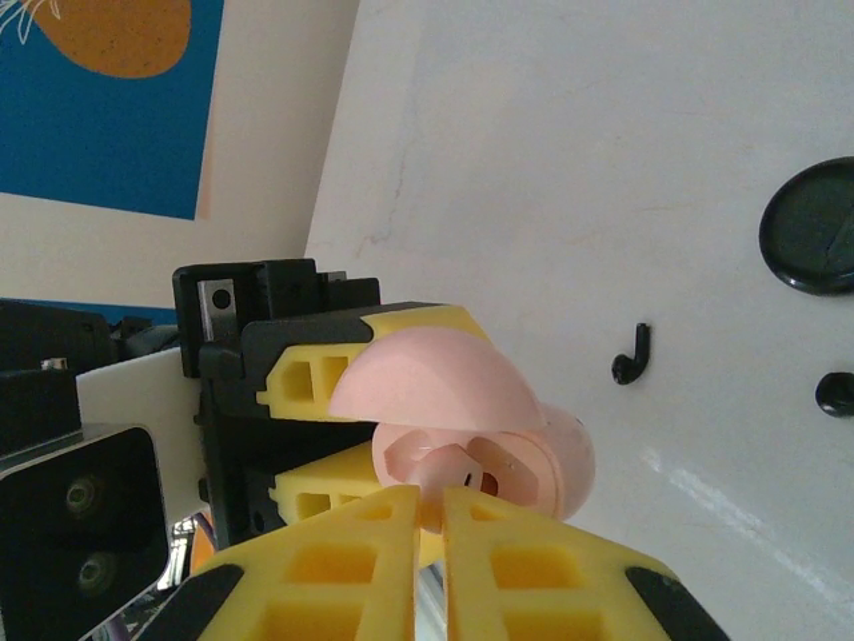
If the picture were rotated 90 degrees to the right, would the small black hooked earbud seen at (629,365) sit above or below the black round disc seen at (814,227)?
above
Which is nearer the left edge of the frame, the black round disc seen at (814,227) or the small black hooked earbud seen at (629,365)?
the small black hooked earbud
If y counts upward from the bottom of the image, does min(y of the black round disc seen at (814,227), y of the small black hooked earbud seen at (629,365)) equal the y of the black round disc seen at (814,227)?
no
